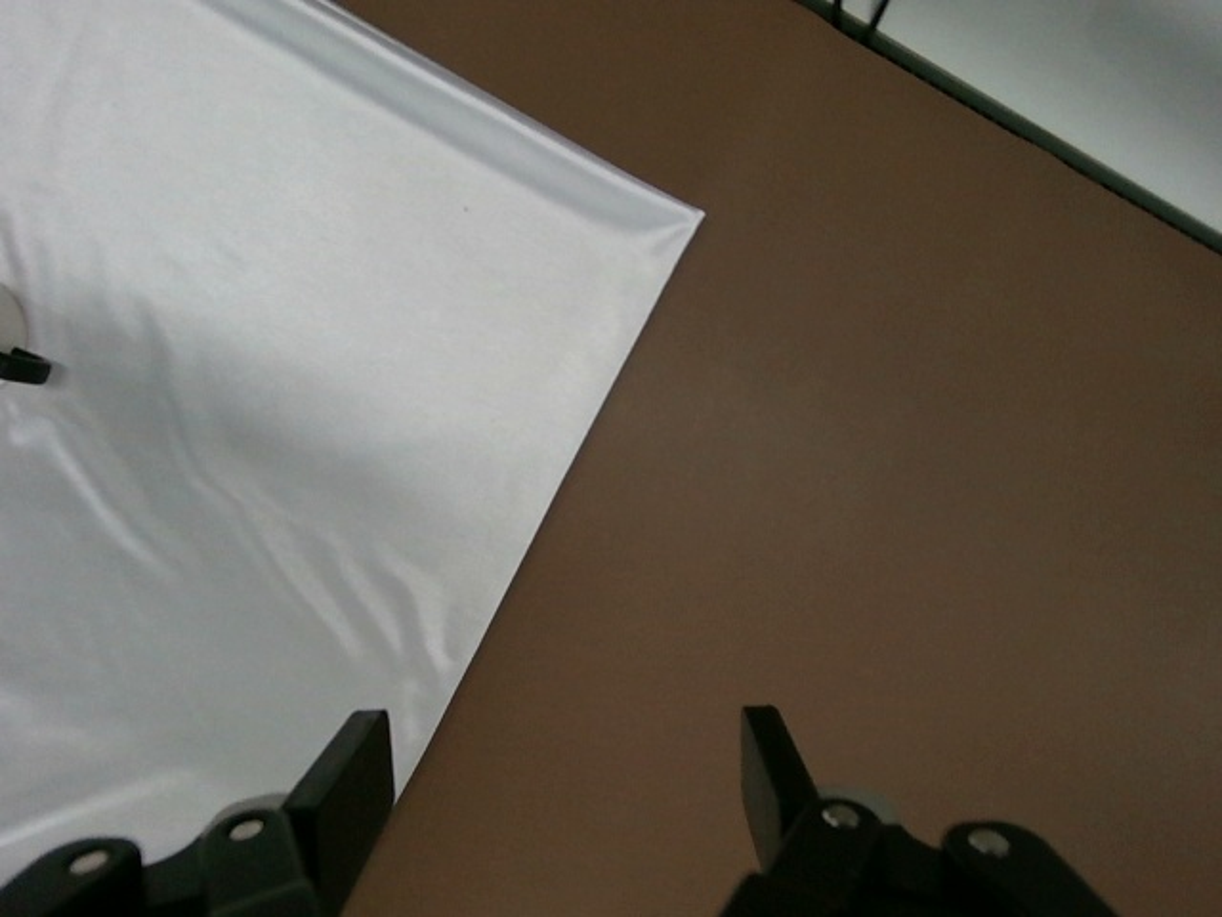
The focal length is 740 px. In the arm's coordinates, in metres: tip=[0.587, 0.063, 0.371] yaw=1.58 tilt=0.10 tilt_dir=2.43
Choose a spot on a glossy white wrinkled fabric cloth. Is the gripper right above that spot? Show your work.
Glossy white wrinkled fabric cloth: pixel (337, 300)
Going straight down, the gripper lands at: (563, 522)
Gap right in the image ≈ -0.156 m
Gap up in the image ≈ 0.159 m
Image right, in the arm's axes = (cos(yaw), sin(yaw)) = (cos(1.58), sin(1.58)) = (-0.009, 1.000)
Image up, in the arm's axes = (-sin(yaw), cos(yaw)) = (-1.000, -0.009)
Move = gap right × image right + gap up × image up = -0.156 × (-0.009, 1.000) + 0.159 × (-1.000, -0.009) = (-0.158, -0.157) m
Target = tip + move = (0.587, 0.063) + (-0.158, -0.157) = (0.429, -0.094) m
Length of the move = √((-0.158)² + (-0.157)²) = 0.223 m
Lined up (within 0.02 m)? 0.223 ≥ 0.02, so no
